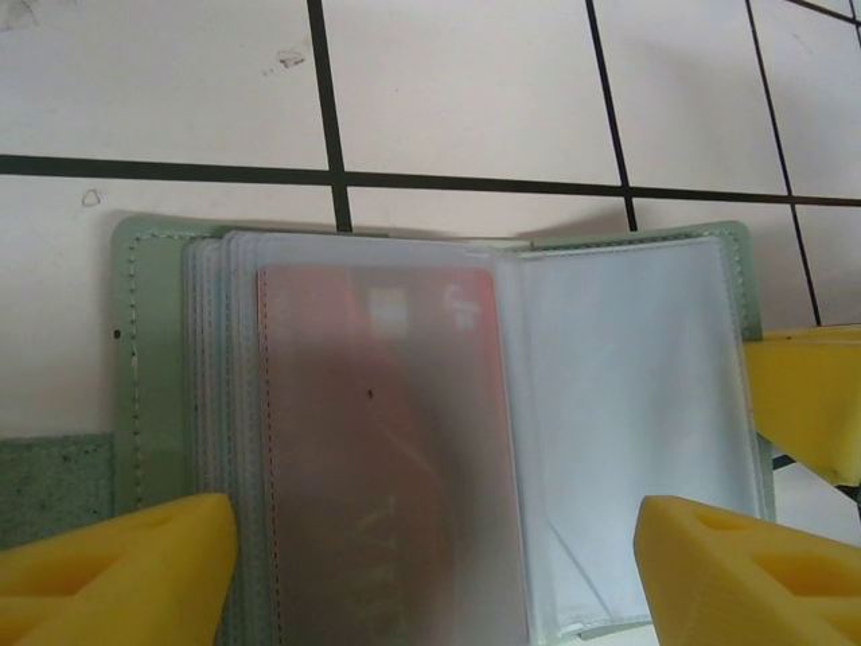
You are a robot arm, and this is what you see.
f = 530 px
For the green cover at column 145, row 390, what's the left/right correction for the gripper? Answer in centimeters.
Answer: Left: 5.4 cm.
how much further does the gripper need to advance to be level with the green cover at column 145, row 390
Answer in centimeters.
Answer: About 1.4 cm.
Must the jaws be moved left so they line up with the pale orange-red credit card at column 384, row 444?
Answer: Yep.
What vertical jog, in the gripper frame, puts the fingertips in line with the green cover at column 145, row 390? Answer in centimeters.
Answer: Up: 1.7 cm.
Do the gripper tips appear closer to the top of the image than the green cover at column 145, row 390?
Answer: Nope.
